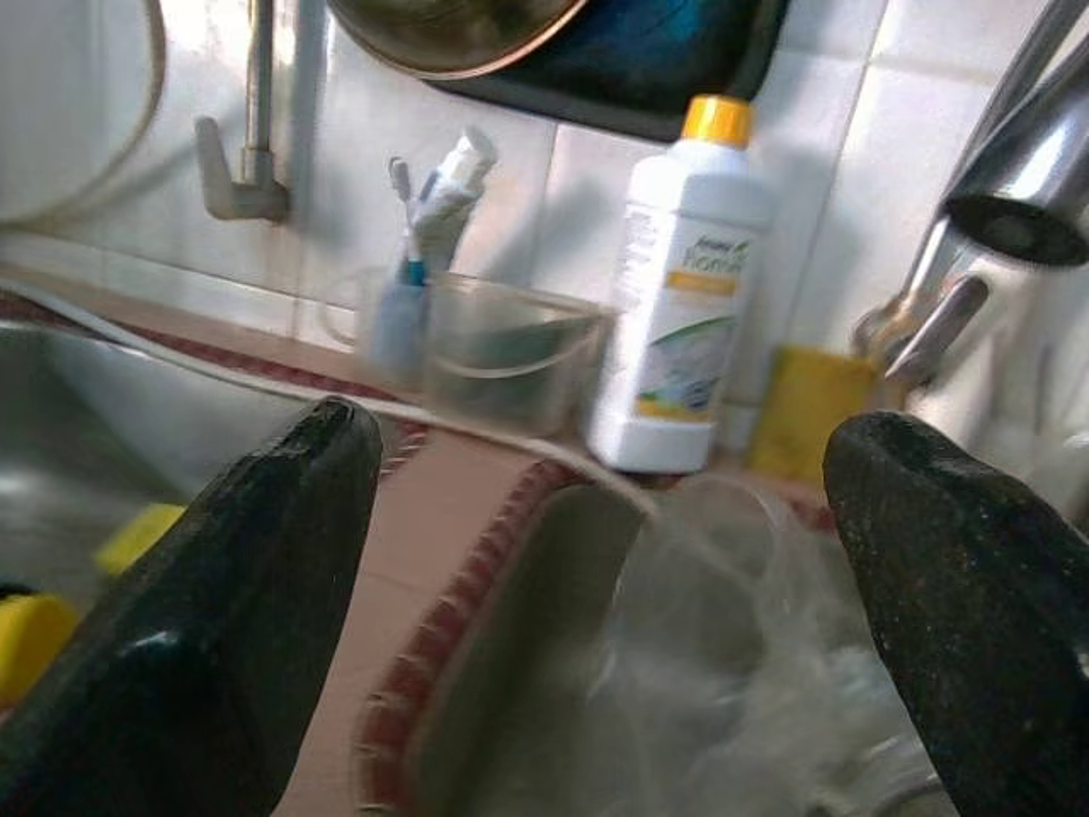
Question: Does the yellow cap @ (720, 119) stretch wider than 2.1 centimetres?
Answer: yes

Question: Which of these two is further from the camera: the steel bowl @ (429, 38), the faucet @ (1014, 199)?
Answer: The steel bowl, I'd say.

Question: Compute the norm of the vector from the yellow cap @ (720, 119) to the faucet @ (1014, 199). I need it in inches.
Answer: About 8 inches apart.

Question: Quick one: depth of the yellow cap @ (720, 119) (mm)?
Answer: The depth is 389 millimetres.

